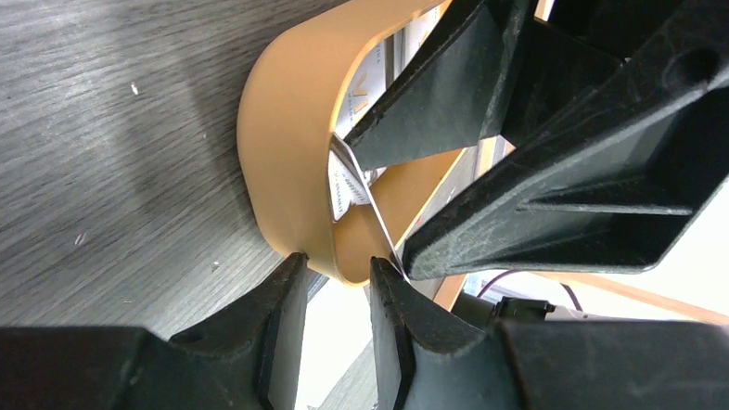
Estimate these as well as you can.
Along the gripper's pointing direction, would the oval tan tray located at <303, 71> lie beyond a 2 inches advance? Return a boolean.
False

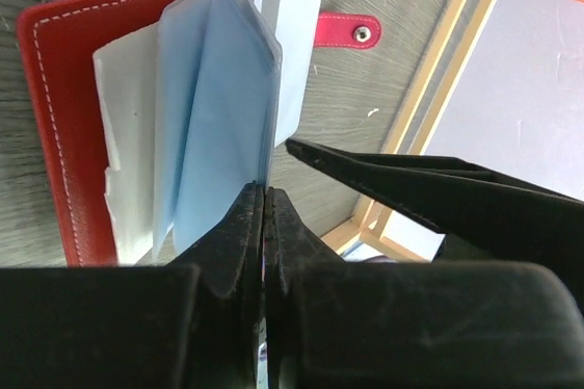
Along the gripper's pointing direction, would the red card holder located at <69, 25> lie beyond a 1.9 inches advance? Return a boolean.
False

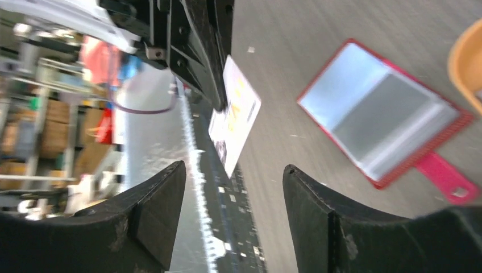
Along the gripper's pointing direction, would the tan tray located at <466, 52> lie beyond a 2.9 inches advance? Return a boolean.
True

